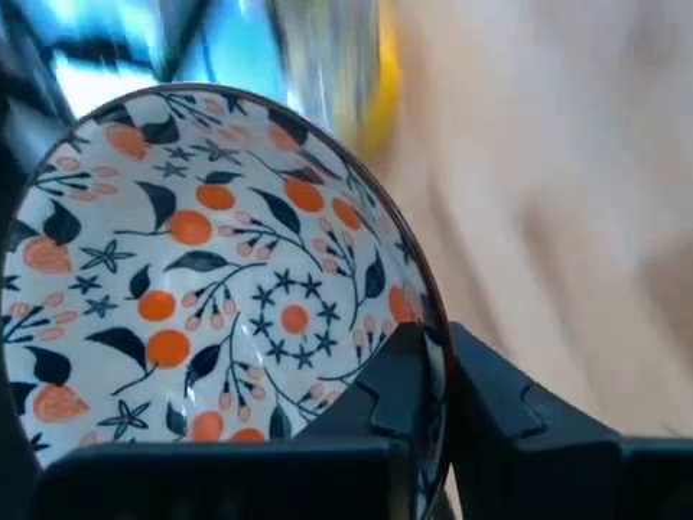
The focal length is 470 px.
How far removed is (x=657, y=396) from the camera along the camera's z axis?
0.219 metres

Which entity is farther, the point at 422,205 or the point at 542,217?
the point at 422,205

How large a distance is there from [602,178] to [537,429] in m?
0.227

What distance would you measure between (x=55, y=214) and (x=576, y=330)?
0.248 metres

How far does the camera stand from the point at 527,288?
27.7 centimetres

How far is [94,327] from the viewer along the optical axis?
0.524 ft

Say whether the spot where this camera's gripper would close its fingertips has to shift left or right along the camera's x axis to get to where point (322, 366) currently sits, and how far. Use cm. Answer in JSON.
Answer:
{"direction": "left", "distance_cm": 2.7}

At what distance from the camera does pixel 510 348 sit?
0.286m

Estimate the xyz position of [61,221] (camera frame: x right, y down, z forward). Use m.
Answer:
(-0.090, -0.012, 0.156)

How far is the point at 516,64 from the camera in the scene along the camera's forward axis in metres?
0.287

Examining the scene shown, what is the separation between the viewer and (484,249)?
303 millimetres

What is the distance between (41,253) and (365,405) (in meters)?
0.137

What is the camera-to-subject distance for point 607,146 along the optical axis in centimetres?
24.1

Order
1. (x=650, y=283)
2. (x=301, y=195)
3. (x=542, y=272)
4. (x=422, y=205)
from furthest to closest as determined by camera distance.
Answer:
(x=422, y=205) > (x=542, y=272) > (x=650, y=283) > (x=301, y=195)

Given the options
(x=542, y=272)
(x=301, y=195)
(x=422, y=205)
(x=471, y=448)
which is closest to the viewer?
(x=471, y=448)

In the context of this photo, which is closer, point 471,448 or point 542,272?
point 471,448

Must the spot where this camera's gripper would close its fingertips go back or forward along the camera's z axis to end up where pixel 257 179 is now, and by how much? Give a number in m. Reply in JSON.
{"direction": "forward", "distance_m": 0.031}

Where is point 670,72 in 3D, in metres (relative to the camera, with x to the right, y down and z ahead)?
(0.161, -0.093, 0.217)

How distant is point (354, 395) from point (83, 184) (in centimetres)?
12.3

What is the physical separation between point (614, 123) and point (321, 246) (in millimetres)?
193

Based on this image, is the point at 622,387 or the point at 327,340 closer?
the point at 327,340

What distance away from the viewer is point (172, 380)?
6.25 inches

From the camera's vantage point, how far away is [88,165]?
14.7 cm

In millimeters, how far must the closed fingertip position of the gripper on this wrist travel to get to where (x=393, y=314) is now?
18

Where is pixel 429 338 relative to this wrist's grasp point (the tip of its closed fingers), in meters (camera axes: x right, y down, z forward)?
(-0.003, -0.002, -0.009)

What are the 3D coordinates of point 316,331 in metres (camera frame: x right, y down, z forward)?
(-0.009, 0.022, 0.146)

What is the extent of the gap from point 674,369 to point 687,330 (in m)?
0.020
